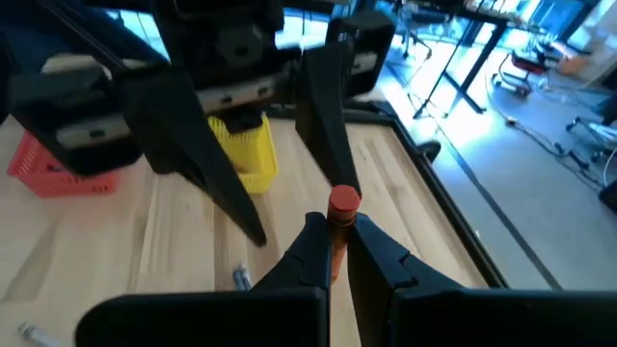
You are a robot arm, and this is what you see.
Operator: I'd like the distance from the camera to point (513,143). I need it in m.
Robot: About 2.761 m.
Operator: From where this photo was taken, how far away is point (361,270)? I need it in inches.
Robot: About 3.2 in.
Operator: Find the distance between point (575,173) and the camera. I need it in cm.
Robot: About 264.3 cm.
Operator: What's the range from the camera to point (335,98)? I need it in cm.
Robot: About 15.0 cm.
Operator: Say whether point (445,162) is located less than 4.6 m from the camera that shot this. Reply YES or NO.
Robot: YES.
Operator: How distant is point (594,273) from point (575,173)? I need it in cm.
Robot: About 113.6 cm.
